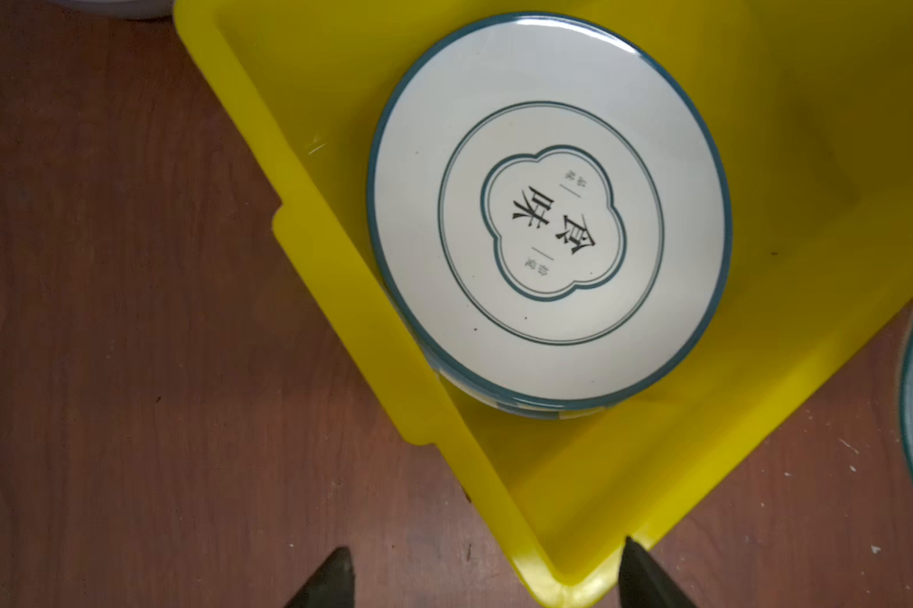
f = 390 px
Query: Is the yellow plastic bin at pixel (873, 96) left or right of the fingertips from this viewpoint?
1. right
2. left
Result: 1. right
Query: Would a person carrying the yellow plastic bin at pixel (873, 96) over to the white printed plate at pixel (551, 210) have to move it toward the right or the left side of the photo?
1. left
2. right
Result: 1. left
Query: As seen in the frame, should the white printed plate at pixel (551, 210) be carried up or down to reach the yellow plastic bin at pixel (873, 96)?
1. up
2. down
Result: 1. up
